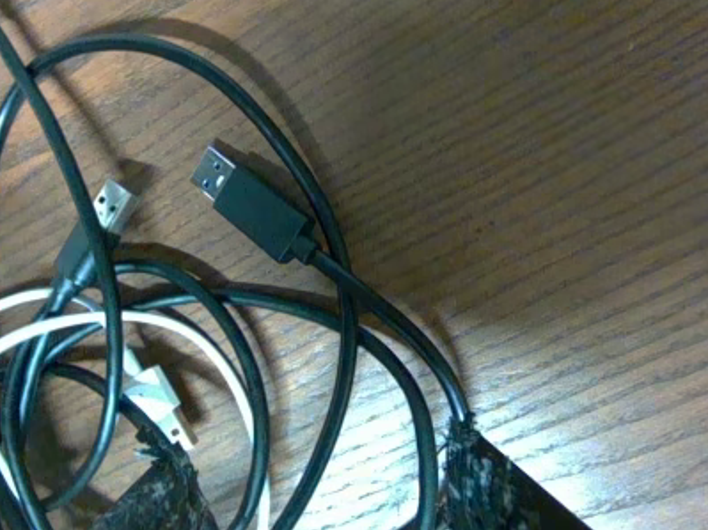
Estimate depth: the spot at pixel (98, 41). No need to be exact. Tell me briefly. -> Approximately 17 centimetres.
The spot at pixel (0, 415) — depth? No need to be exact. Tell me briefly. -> Roughly 16 centimetres.
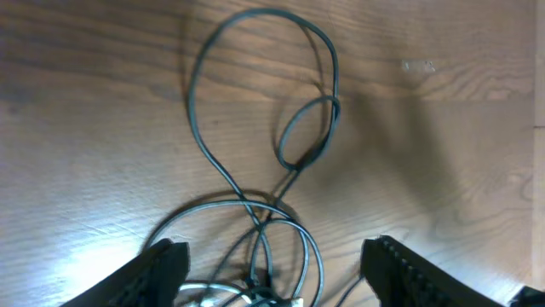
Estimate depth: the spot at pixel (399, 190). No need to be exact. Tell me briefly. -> Approximately 36 centimetres.
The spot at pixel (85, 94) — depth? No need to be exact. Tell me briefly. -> Roughly 17 centimetres.
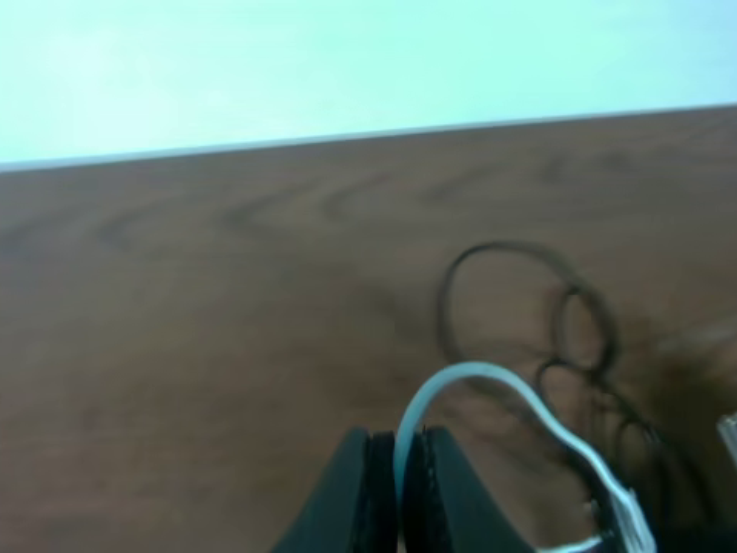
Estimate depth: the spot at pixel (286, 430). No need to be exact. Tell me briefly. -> Approximately 36 centimetres.
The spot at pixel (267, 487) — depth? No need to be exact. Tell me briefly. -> Roughly 34 centimetres.
